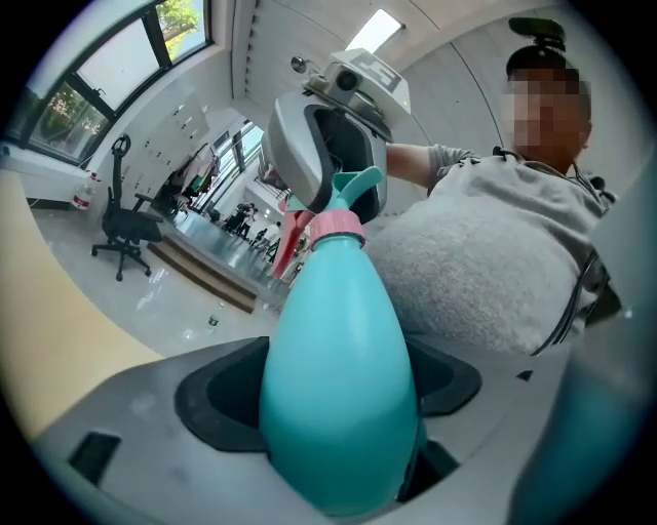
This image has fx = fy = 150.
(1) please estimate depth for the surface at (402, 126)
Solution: 1.3 metres
